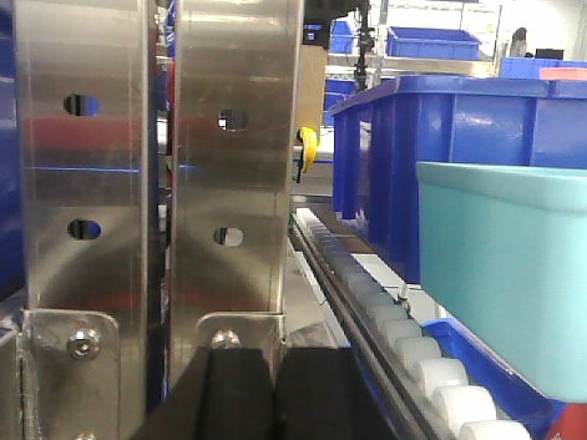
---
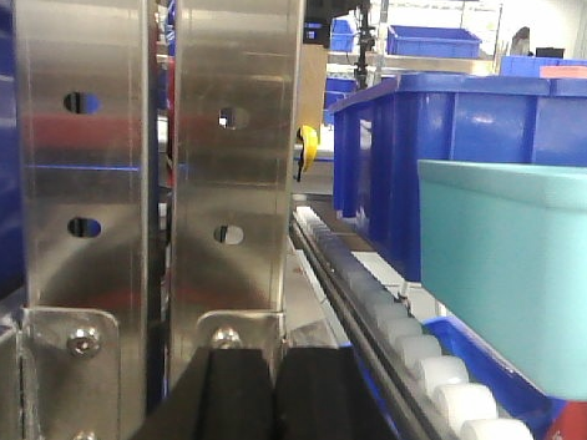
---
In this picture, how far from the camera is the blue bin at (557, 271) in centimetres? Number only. 30.3
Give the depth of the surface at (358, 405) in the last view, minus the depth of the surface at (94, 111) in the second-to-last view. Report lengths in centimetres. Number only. -12.2
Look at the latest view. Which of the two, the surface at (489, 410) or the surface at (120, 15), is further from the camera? surface at (489, 410)
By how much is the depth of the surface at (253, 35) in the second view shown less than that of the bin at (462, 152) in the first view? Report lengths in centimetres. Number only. 26.9
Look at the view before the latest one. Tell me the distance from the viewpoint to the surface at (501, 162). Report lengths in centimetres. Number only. 51.2
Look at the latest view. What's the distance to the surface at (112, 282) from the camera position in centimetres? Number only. 24.6
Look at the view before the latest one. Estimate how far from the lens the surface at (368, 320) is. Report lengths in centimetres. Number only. 46.1
